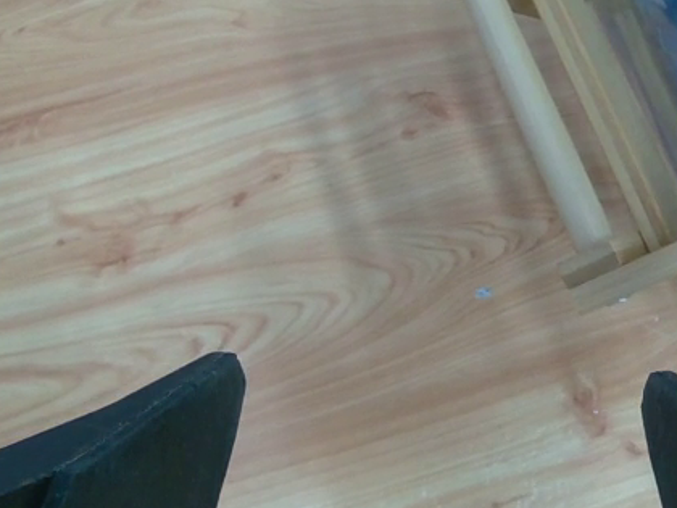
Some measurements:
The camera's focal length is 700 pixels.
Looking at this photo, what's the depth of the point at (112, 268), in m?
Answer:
0.373 m
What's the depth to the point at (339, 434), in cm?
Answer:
34.8 cm
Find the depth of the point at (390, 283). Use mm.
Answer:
362 mm
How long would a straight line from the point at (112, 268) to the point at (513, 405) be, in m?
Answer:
0.216 m
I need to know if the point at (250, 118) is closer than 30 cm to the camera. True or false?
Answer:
False
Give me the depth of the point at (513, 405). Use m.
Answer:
0.345 m
